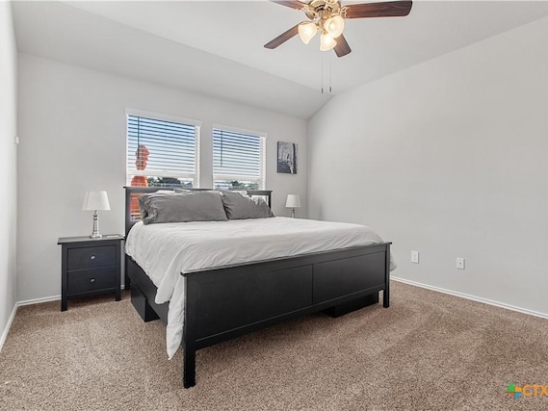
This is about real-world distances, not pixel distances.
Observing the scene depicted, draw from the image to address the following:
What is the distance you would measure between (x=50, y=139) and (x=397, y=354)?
3599mm

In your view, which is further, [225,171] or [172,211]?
[225,171]

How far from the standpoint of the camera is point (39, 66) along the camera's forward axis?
297 cm

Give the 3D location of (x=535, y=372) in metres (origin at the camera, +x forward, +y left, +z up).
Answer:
(1.79, -1.57, -1.00)

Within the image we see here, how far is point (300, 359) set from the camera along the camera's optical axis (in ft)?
6.32

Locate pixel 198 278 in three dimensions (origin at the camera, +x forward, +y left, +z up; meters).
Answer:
(1.73, 0.43, -0.42)

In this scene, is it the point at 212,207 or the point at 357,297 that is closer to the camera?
the point at 357,297

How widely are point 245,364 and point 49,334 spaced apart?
1.57 metres

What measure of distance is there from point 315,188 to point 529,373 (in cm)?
356

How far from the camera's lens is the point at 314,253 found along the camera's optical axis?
2.28m

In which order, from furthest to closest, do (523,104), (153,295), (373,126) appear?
(373,126) → (523,104) → (153,295)

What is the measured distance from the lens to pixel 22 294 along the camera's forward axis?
292 cm

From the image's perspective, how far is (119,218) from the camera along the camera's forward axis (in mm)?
3417

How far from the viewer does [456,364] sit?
186 cm

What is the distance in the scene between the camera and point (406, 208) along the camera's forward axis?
370cm

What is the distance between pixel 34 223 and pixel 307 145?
3803 mm

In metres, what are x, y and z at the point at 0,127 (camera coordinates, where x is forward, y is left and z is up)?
(2.07, 1.84, 0.53)

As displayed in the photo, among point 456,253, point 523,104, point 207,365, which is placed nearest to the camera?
point 207,365

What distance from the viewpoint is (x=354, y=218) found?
4.32 m

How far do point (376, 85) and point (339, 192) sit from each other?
61.0 inches

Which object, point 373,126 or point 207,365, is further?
point 373,126

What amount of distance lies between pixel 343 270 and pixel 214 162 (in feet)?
7.94

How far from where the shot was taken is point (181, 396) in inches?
62.6
